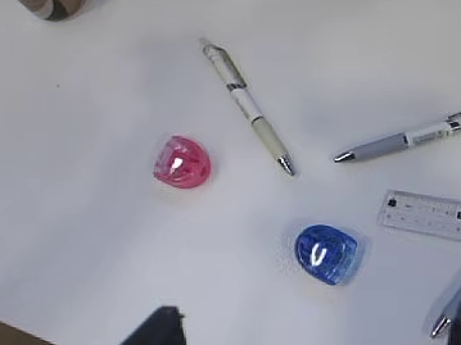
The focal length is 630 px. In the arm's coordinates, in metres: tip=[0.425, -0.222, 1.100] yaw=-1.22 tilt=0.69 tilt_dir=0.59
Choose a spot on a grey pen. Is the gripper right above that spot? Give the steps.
Grey pen: at (220, 59)
Spot straight below the gripper: (397, 337)
Offset right in the image ≈ -0.135 m
Offset up in the image ≈ 0.223 m
Image right, in the arm's axes = (cos(yaw), sin(yaw)) = (cos(-1.22), sin(-1.22)) = (0.344, -0.939)
Image up, in the arm's axes = (-sin(yaw), cos(yaw)) = (0.939, 0.344)
Move = offset right · image right + offset up · image up = -0.135 · (0.344, -0.939) + 0.223 · (0.939, 0.344) = (0.163, 0.203) m
New position = tip + move = (0.425, -0.222) + (0.163, 0.203) = (0.588, -0.019) m
Length of the move = √(0.163² + 0.203²) = 0.260 m
Lined up (within 0.02 m)? 0.260 ≥ 0.02, so no
